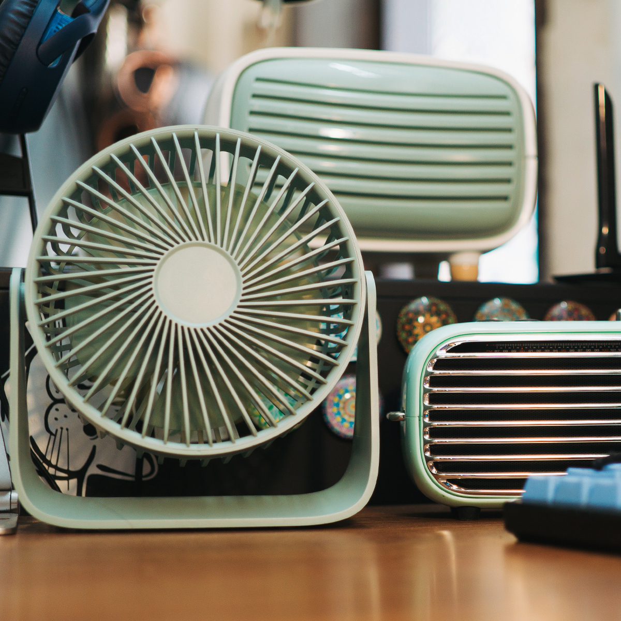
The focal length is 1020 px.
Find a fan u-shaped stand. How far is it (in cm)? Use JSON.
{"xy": [200, 506], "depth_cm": 51.8}
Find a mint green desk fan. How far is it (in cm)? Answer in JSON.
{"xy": [195, 322], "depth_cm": 48.8}
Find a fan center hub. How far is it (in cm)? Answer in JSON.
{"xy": [197, 283], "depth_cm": 49.0}
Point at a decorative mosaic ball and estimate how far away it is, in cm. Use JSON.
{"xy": [342, 407], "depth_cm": 59.9}
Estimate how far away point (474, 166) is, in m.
0.671
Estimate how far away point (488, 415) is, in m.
0.532
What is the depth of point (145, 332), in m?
0.483
